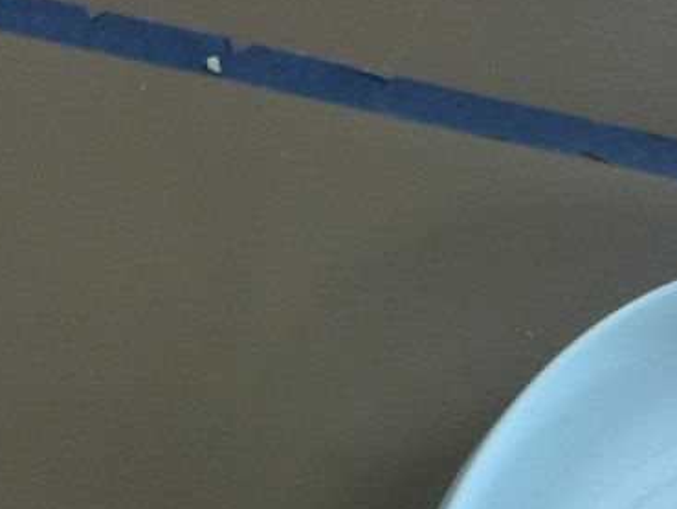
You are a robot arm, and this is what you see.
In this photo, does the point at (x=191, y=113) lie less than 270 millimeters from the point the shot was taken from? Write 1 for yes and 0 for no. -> 1
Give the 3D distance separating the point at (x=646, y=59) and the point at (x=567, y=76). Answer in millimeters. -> 21 millimeters
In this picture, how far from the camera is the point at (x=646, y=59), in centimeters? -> 21.2 centimeters
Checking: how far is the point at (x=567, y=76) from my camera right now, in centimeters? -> 20.8 centimeters
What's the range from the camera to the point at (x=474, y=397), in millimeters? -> 193 millimeters
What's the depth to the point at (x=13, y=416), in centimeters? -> 17.8 centimeters
